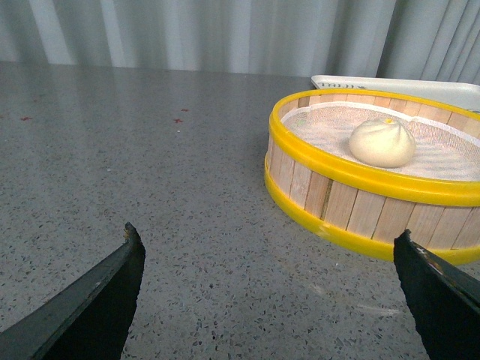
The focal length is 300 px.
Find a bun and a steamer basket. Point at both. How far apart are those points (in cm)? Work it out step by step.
Bun: pixel (382, 143), depth ≈ 26.3 cm
Steamer basket: pixel (360, 203), depth ≈ 20.1 cm
Difference in the image plane ≈ 6.7 cm
Depth difference = 26.3 - 20.1 = 6.2 cm
Distance = √(difference in the image plane² + depth difference²) = √(6.7² + 6.2²) = 9.1 cm
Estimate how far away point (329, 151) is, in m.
0.295
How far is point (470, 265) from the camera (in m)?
0.213
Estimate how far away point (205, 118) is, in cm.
44.3
